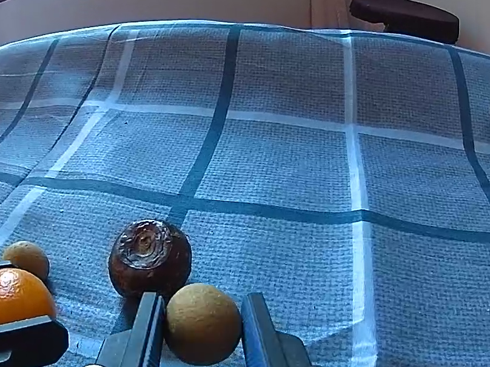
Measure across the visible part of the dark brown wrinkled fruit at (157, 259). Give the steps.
Actual span ~ 4.0 cm
Endpoints: (108, 258), (192, 260)
Span in pixels = sqrt((192 - 108)**2 + (260 - 258)**2) = 84 px
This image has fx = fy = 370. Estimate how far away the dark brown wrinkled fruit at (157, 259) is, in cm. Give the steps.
Distance from the camera = focal length * actual span / span in pixels = 370 * 4.0 / 84 = 17.6 cm
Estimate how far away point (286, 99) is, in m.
0.291
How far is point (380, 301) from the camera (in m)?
0.151
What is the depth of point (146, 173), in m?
0.249
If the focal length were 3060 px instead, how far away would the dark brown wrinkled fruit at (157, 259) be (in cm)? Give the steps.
Distance from the camera = focal length * actual span / span in pixels = 3060 * 4.0 / 84 = 145.7 cm
